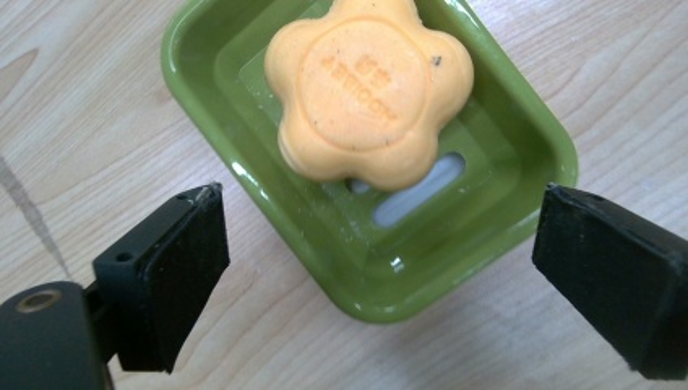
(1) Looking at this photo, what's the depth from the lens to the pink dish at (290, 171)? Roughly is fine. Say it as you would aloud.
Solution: Not in this picture.
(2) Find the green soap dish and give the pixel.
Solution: (520, 138)
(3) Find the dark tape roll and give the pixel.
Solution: Not found.
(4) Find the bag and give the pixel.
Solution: Not in the image.
